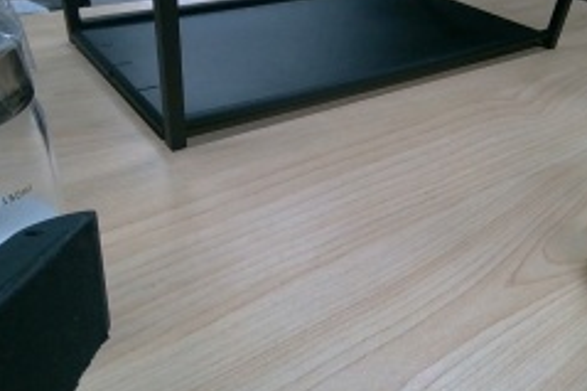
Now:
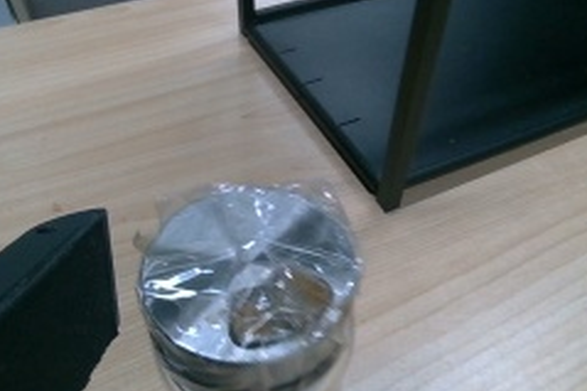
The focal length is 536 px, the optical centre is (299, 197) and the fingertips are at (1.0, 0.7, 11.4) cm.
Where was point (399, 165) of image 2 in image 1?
[173, 100]
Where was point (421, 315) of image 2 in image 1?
[188, 216]
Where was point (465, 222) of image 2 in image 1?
[245, 155]
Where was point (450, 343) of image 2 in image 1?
[210, 233]
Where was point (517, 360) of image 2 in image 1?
[270, 241]
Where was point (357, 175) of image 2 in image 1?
[152, 128]
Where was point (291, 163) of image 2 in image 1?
[91, 122]
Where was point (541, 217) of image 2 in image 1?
[316, 149]
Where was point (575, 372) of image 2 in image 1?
[322, 246]
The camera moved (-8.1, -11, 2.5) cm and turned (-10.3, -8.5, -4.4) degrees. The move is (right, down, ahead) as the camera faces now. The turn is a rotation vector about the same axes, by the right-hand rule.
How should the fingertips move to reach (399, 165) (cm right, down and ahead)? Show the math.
Same point in image 1: (173, 100)
Lens distortion: small
Corrected for the turn = (173, 100) rotated by (10.3, 8.5, 4.4) degrees = (262, -7)
Parallax in y = -7 − 165 = -172 px
Pixels from centre = -7 − 197 = -204 px
Depth = (focal length × move down − pixels from centre × move ahead) / parallax = (536 × (-11) − (-204) × 2.5) / (-172) = (-5896 − (-510)) / (-172) = -5386 / (-172) = 31.3 cm
Right of the camera = (x − centre x) × depth / focal length = (399 − 299) × 31.3 / 536 = 5.8 cm
Down from the camera = (y − centre y) × depth / focal length = (165 − 197) × 31.3 / 536 = -1.9 cm
From the fingertips = (right, down, depth) − fingertips = (5.8, -1.9, 31.3) − (1.0, 0.7, 11.4) = (4.8, -2.6, 19.9) cm
Between the fingers? no
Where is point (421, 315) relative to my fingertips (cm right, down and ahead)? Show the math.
Same point in image 1: (188, 216)
Lens distortion: small
Corrected for the turn = (188, 216) rotated by (10.3, 8.5, 4.4) degrees = (271, 114)
Parallax in y = 114 − 315 = -201 px
Pixels from centre = 114 − 197 = -83 px
Depth = (focal length × move down − pixels from centre × move ahead) / parallax = (536 × (-11) − (-83) × 2.5) / (-201) = (-5896 − (-207.5)) / (-201) = -5688.5 / (-201) = 28.3 cm
Right of the camera = (x − centre x) × depth / focal length = (421 − 299) × 28.3 / 536 = 6.4 cm
Down from the camera = (y − centre y) × depth / focal length = (315 − 197) × 28.3 / 536 = 6.2 cm
From the fingertips = (right, down, depth) − fingertips = (6.4, 6.2, 28.3) − (1.0, 0.7, 11.4) = (5.4, 5.5, 16.9) cm
Between the fingers? no
